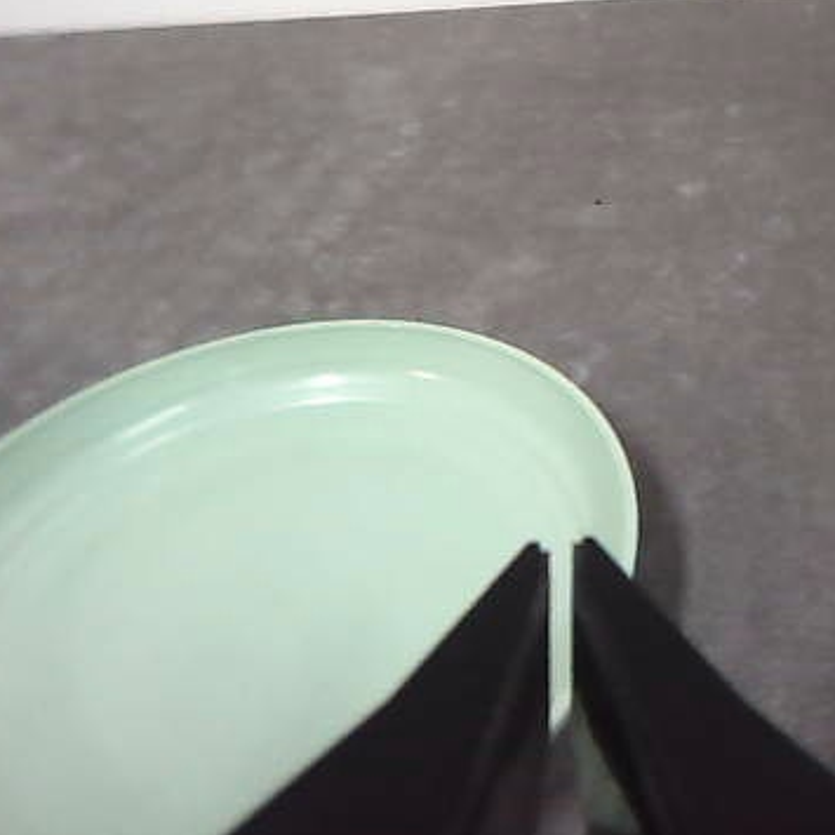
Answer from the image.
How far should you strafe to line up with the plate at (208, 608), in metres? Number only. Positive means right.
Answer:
-0.093
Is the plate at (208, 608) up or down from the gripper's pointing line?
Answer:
down
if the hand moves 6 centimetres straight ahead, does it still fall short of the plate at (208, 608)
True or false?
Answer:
true
